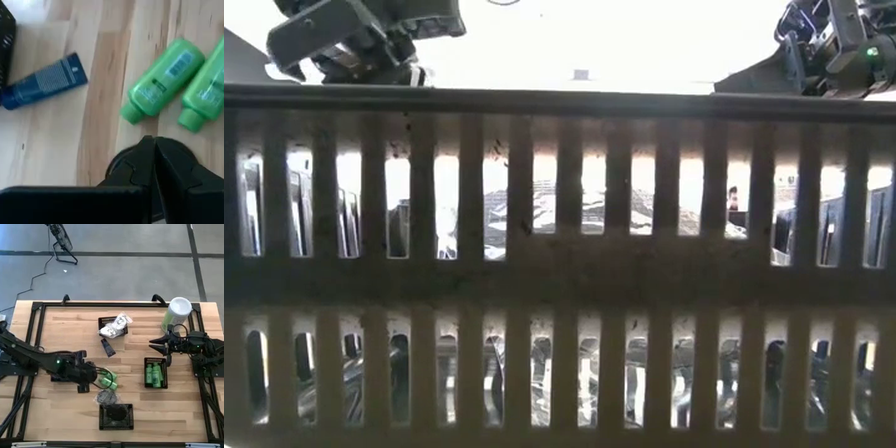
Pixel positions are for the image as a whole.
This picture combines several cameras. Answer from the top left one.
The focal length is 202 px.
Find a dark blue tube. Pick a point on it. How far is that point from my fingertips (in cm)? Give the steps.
Where the fingertips would meet: at (152, 149), depth ≈ 11.0 cm
Dark blue tube: at (45, 81), depth ≈ 24.0 cm
Forward = object depth - fingertip depth = 24.0 - 11.0 = 13.0 cm
Right of the fingertips ≈ -11.5 cm
Down from the fingertips ≈ -5.8 cm
Distance = √(forward² + right² + down²) = √(13.0² + (-11.5)² + (-5.8)²) = 18.3 cm
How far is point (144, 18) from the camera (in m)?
0.246
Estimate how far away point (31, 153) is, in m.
0.245
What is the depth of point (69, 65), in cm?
25.1
